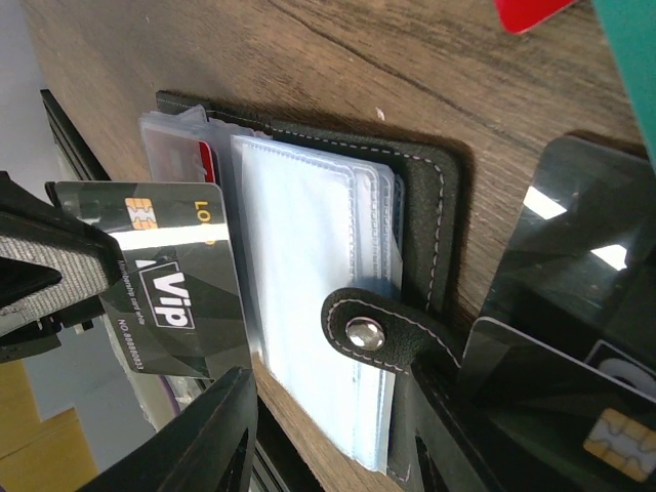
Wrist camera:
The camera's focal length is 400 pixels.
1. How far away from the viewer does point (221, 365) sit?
Point (221, 365) appears at a camera distance of 0.157 m.
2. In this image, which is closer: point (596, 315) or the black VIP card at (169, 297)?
Of point (596, 315) and the black VIP card at (169, 297), the shallower in depth is point (596, 315).
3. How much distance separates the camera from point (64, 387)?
Seen from the camera, point (64, 387) lies at a depth of 3.288 m.
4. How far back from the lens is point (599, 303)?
The estimated depth of point (599, 303) from the camera is 0.063 m.
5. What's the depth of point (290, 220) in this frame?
Point (290, 220) sits 0.109 m from the camera.
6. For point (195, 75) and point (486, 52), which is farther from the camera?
Of point (195, 75) and point (486, 52), the more remote from the camera is point (195, 75).
